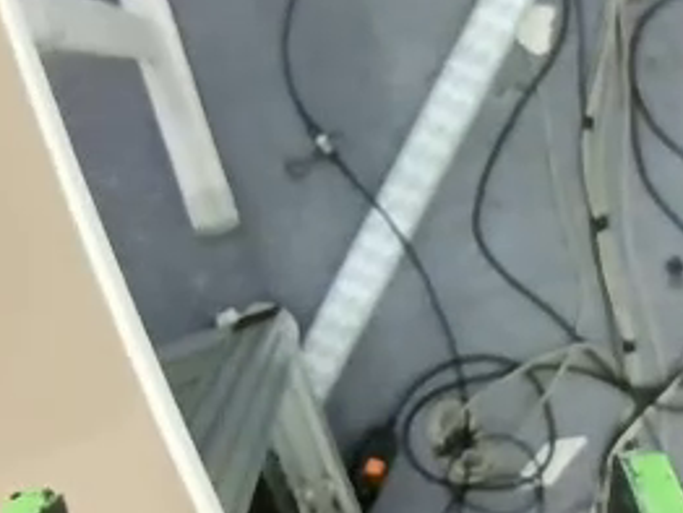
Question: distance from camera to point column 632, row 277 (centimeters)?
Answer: Approx. 122.9 cm

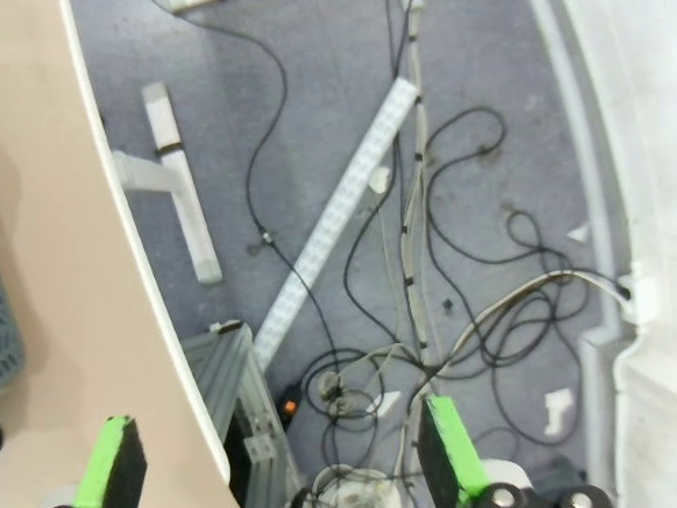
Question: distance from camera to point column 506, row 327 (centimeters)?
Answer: Approx. 128.5 cm

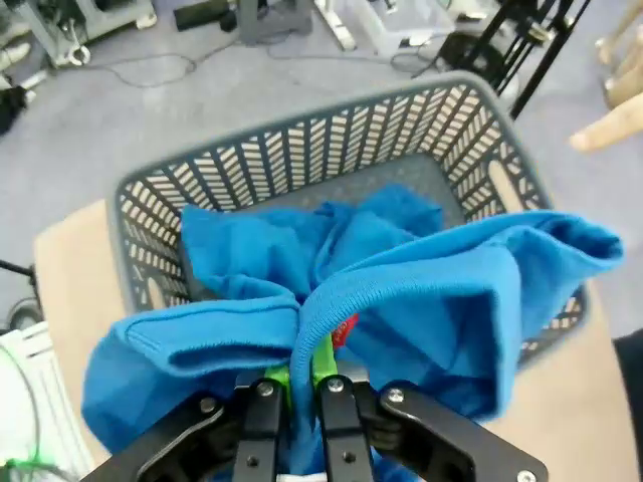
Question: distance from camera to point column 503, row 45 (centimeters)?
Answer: Approx. 154.9 cm

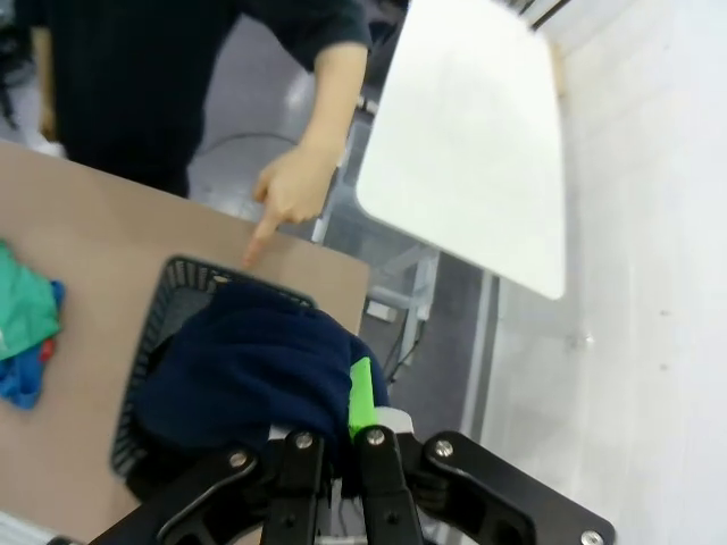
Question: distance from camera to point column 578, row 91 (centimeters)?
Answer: Approx. 181.1 cm

